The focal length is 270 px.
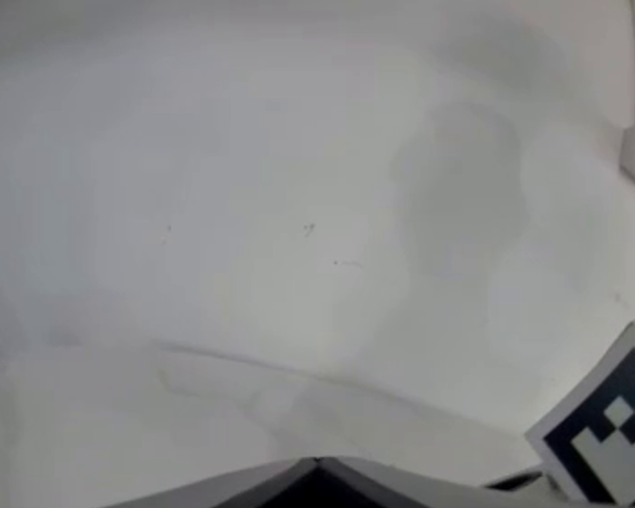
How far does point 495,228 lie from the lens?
1.286ft

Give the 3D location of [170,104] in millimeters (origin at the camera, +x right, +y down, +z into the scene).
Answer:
(-256, -282, 451)

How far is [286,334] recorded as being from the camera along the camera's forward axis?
1.372 feet

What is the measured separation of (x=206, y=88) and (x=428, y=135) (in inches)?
14.54

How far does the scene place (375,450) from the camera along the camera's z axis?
256 mm

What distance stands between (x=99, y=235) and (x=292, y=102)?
433mm

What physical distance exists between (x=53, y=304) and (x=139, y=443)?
56.4 cm

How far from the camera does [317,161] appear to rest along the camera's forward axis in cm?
42.2

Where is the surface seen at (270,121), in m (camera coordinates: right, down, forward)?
(-0.072, -0.213, 0.431)

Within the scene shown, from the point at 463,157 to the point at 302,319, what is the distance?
350mm

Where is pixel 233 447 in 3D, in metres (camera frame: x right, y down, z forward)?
(-0.077, 0.174, 0.201)

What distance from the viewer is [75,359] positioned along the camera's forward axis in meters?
0.228

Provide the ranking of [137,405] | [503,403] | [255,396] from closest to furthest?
[137,405]
[255,396]
[503,403]

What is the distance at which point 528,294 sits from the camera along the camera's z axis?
1.254 feet

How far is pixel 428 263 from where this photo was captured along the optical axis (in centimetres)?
40.2

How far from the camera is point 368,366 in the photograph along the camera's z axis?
0.403 m

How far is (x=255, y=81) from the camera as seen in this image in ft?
1.423

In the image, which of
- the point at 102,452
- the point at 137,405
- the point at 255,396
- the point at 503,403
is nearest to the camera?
the point at 102,452

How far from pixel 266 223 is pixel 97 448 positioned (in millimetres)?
360

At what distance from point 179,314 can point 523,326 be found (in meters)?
0.584

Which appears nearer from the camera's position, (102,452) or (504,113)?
(102,452)

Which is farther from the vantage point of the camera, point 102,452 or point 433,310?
point 433,310

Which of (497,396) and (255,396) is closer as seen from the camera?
(255,396)
